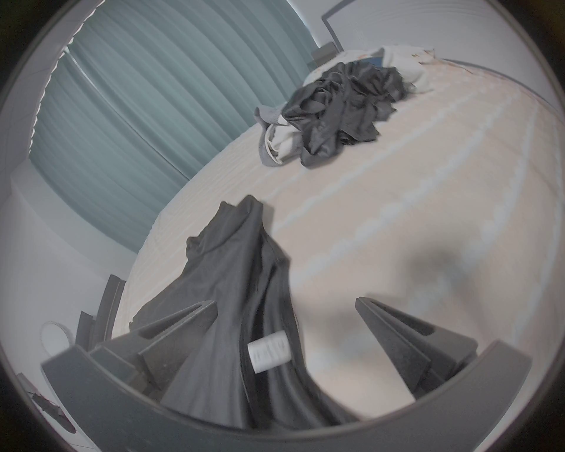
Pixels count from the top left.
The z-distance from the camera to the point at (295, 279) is 0.144 metres.
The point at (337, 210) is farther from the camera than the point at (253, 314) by 0.028 metres.
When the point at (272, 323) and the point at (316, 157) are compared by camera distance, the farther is the point at (316, 157).
